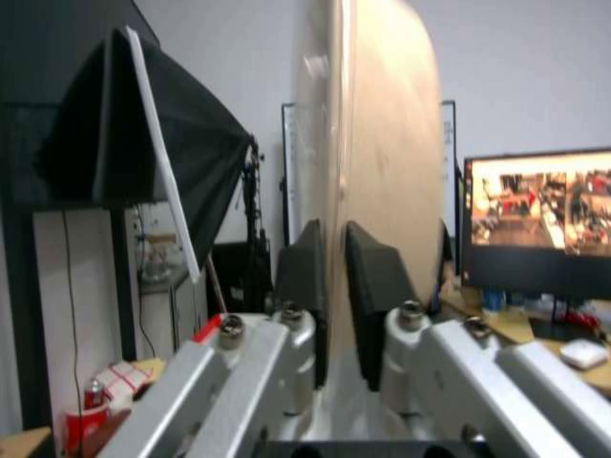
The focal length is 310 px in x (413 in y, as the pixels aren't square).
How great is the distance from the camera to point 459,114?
2550 mm

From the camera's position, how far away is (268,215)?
8.383ft

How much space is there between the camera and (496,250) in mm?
1186

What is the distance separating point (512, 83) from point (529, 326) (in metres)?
1.964

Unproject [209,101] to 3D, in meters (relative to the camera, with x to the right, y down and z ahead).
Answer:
(-0.368, -0.368, 1.165)

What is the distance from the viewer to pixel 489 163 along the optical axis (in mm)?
1179

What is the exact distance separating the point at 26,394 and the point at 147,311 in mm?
860

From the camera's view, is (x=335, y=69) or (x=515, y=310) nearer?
(x=335, y=69)

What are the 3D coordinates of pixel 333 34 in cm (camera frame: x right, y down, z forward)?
(1.2, -6.5, 13.5)

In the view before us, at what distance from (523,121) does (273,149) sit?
6.728 ft

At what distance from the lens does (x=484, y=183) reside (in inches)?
46.98

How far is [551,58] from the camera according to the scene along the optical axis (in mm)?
2442

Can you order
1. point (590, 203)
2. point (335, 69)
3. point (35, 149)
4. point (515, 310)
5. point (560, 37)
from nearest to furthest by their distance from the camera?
point (335, 69) < point (35, 149) < point (590, 203) < point (515, 310) < point (560, 37)

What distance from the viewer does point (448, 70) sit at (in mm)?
2528

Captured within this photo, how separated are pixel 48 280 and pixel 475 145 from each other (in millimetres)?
2803

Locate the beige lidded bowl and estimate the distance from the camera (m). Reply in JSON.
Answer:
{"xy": [381, 159], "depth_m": 0.142}

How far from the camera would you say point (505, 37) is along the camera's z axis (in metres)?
2.467

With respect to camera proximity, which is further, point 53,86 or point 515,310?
point 515,310
